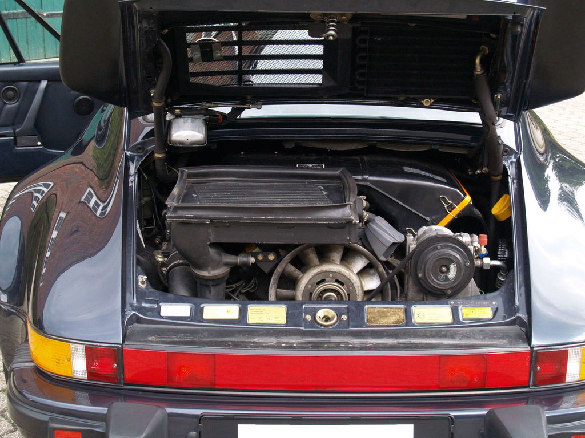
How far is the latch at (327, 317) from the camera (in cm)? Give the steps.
Edge pixels: (314, 317), (338, 317)
Actual size: about 5.3 cm
Apparent size = 338 - 314 = 24 px
Focal length: about 1110 px
Depth = focal length * actual size / apparent size = 1110 * 5.3 / 24 = 245.1 cm
